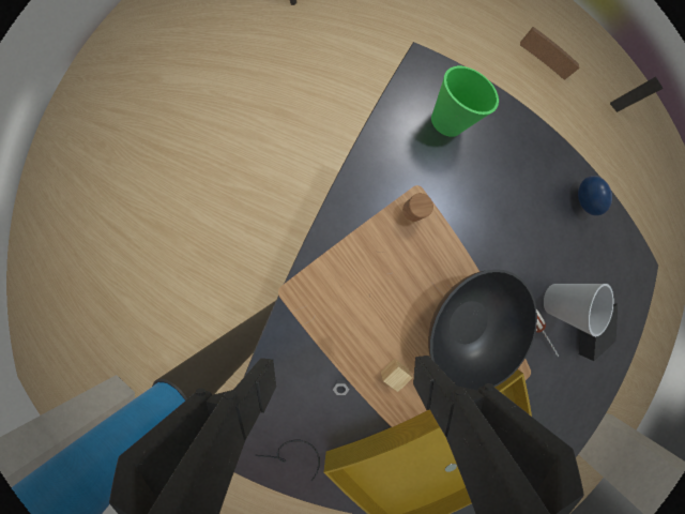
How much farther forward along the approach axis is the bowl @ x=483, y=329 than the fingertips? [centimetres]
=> 16.7 centimetres
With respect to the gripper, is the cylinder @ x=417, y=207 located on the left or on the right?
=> right
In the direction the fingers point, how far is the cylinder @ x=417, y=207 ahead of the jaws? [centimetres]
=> 13.8 centimetres
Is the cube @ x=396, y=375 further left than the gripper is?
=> no
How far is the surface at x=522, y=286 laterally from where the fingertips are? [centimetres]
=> 22.1 centimetres to the right
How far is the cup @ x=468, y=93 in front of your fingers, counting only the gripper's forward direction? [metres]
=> 0.129 metres
